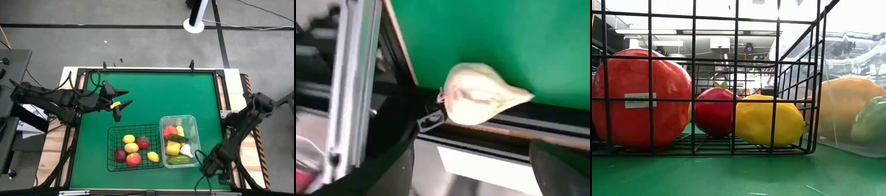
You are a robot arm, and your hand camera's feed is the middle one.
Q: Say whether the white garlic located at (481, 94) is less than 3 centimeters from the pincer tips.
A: no
